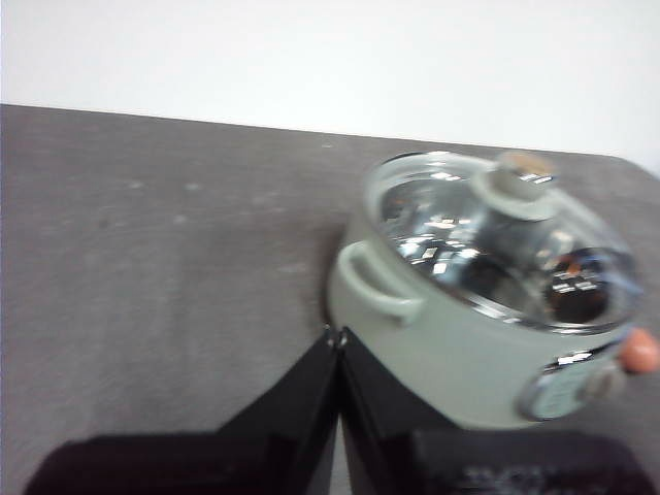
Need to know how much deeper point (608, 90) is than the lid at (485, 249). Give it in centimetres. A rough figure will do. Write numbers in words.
Forty-five centimetres.
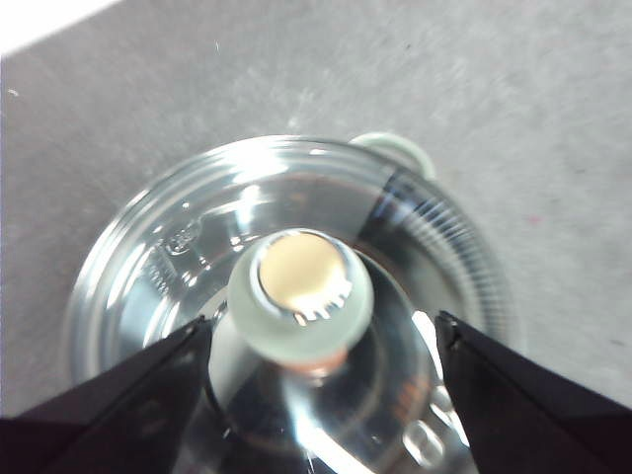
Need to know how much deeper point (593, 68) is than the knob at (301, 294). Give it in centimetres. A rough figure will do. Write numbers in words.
Thirty-five centimetres.
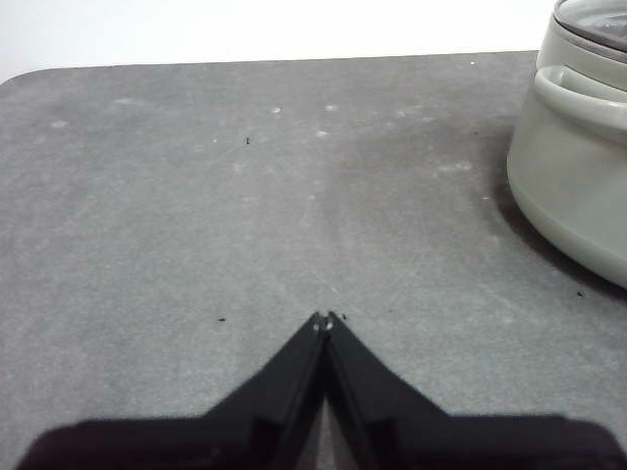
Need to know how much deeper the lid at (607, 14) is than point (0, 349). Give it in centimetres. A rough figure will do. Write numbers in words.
Seven centimetres.
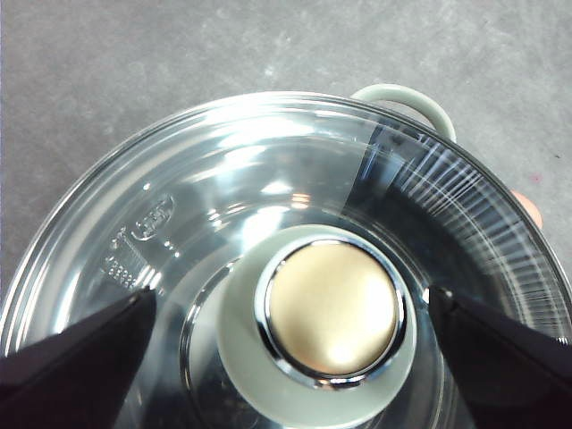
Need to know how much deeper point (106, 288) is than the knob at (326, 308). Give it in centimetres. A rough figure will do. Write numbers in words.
Seven centimetres.
